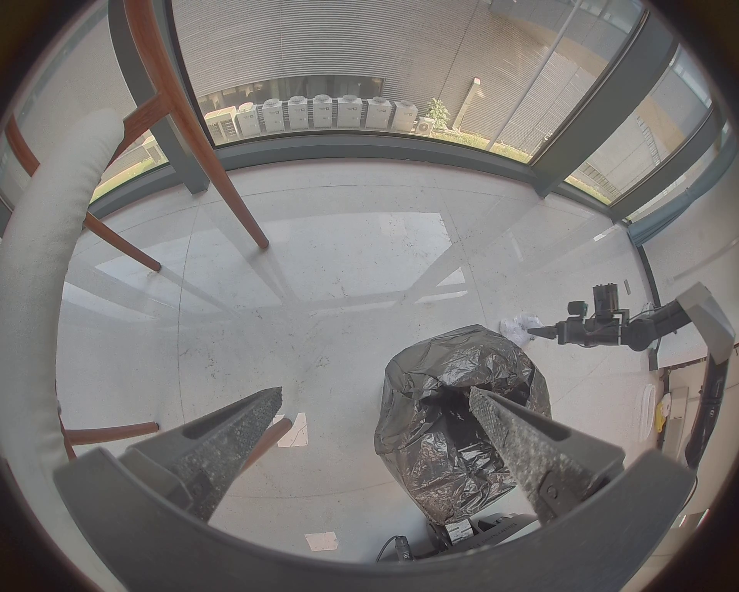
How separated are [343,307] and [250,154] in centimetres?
59.2

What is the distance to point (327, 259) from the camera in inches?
19.15

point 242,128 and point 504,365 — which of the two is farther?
point 242,128

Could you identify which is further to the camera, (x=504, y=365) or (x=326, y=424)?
(x=326, y=424)

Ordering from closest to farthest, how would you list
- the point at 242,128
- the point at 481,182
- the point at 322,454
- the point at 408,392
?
the point at 408,392, the point at 322,454, the point at 242,128, the point at 481,182

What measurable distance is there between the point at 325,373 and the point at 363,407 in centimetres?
11.3

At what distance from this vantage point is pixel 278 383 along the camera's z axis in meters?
0.388

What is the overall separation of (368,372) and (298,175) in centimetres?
60.7

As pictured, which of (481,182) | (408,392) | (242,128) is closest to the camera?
(408,392)

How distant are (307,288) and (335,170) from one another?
1.363 feet

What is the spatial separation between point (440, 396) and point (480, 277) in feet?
1.486

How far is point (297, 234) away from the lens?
494 mm

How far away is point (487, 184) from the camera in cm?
70.4

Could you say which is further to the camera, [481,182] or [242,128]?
[481,182]

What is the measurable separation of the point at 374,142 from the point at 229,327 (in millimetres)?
714

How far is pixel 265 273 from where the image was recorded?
45.2 cm

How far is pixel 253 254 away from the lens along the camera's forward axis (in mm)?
461

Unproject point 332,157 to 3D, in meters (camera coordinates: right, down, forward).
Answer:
(-0.127, -0.476, 0.598)

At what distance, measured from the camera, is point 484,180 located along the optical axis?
2.326 feet

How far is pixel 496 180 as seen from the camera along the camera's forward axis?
0.730 m

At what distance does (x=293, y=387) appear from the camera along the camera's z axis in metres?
0.391

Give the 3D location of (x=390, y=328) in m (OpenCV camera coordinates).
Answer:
(0.050, 0.074, 0.461)

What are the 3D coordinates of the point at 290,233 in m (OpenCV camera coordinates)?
(-0.208, -0.164, 0.492)
